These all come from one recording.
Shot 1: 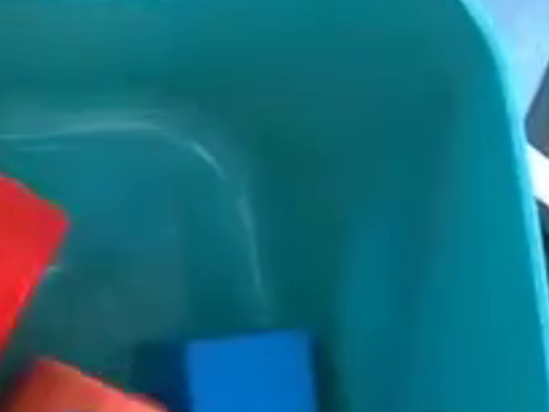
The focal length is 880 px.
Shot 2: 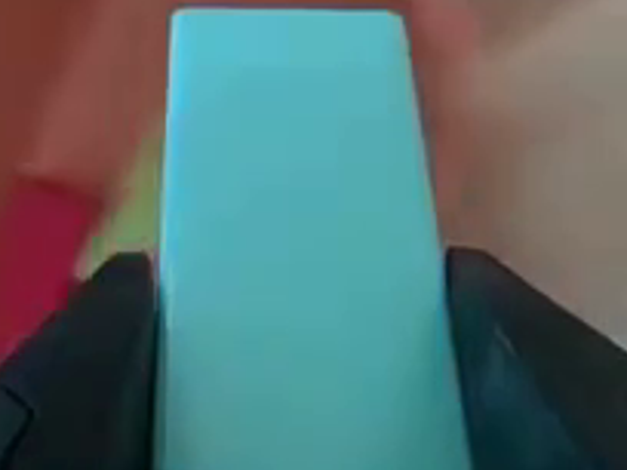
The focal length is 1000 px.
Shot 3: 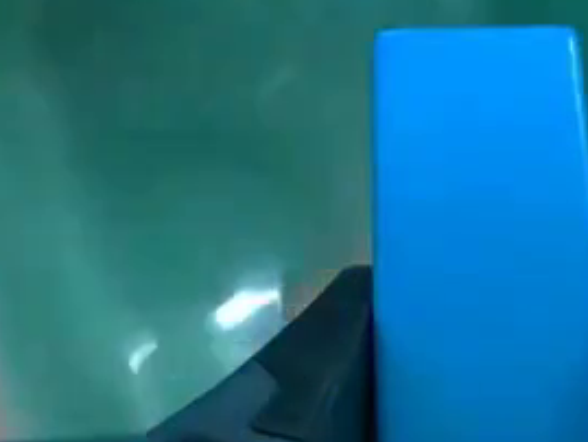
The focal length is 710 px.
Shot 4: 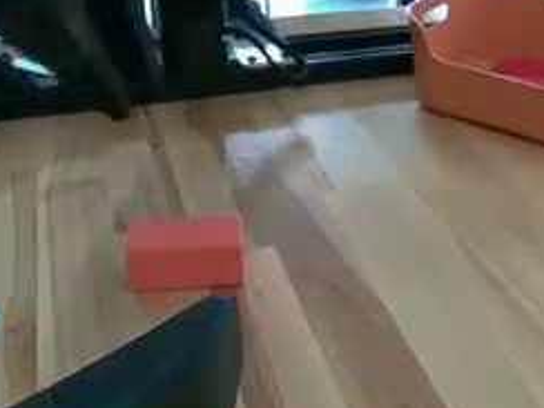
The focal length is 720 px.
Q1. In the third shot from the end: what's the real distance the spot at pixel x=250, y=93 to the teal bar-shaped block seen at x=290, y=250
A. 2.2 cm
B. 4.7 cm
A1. A

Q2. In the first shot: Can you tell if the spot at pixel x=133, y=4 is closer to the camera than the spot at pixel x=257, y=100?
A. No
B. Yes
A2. B

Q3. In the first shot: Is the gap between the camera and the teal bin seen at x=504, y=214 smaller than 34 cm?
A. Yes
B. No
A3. A

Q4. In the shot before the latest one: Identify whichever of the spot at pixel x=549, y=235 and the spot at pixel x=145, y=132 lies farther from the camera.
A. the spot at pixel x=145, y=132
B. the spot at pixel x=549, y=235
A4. A

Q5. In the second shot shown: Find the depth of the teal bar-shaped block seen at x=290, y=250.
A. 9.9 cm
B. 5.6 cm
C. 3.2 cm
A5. A

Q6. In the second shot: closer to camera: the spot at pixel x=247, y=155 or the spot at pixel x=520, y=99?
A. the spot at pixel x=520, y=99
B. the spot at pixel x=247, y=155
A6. B

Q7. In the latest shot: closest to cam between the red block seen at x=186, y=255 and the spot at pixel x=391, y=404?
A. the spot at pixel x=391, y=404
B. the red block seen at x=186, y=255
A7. A

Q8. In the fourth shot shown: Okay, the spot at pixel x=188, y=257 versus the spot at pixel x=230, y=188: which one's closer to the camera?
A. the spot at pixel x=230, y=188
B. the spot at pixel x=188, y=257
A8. B

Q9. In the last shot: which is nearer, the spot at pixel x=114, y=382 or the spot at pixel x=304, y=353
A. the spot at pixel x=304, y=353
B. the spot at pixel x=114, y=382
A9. B

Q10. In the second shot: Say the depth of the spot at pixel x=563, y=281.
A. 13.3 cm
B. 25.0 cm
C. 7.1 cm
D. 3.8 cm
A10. B

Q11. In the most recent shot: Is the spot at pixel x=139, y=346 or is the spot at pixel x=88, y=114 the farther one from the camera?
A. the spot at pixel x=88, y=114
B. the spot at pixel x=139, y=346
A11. A

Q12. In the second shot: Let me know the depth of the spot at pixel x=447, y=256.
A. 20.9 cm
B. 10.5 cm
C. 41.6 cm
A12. B

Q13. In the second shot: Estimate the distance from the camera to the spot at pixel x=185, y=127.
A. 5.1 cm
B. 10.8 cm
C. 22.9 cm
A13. B

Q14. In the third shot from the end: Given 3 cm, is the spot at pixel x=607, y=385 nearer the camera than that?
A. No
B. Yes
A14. A

